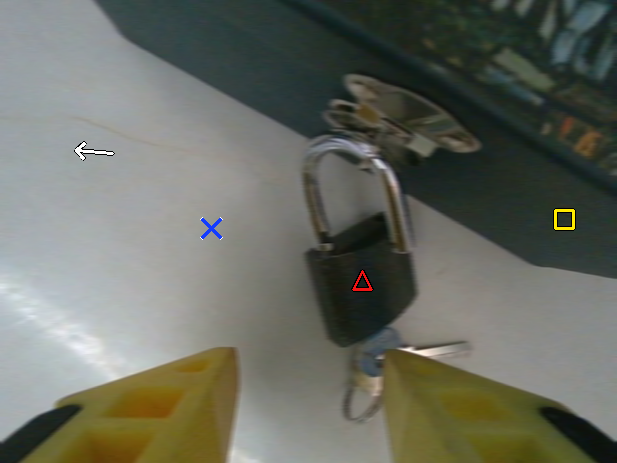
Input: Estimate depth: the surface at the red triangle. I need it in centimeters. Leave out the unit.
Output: 10.0
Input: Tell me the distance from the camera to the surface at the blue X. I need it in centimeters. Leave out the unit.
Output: 11.7
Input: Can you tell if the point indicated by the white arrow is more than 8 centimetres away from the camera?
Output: Yes
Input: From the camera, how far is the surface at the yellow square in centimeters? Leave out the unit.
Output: 7.0
